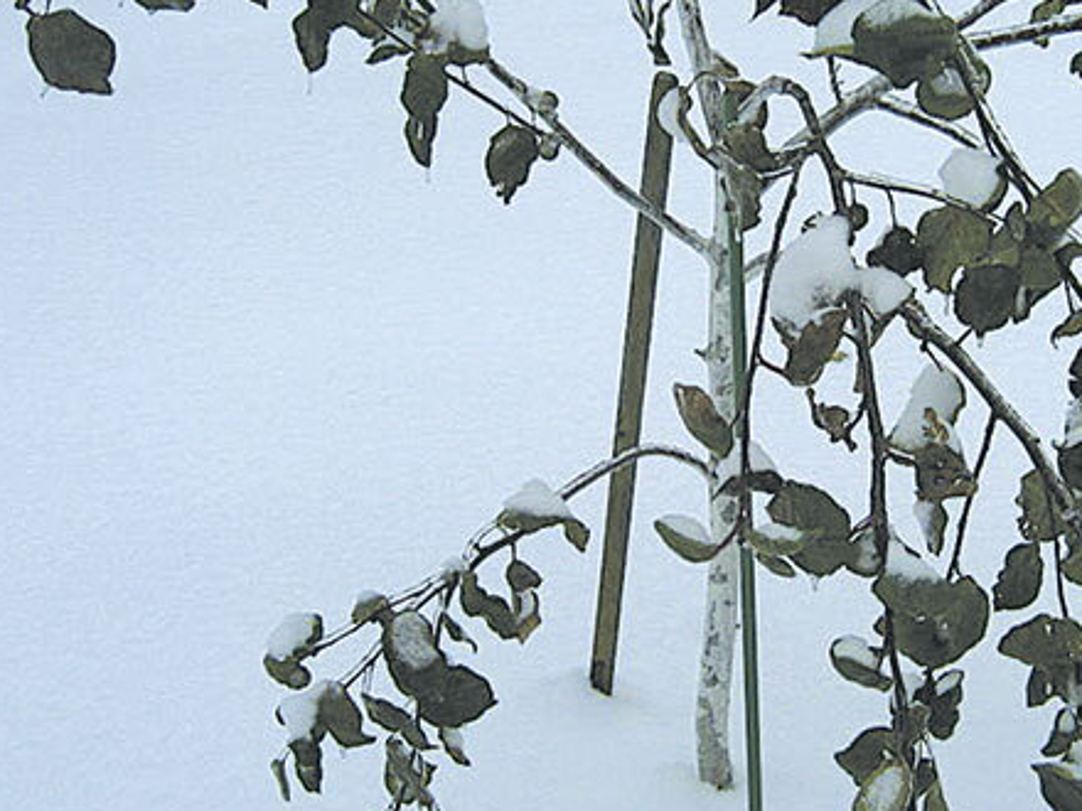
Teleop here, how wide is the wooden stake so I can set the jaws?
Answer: 0.03 meters
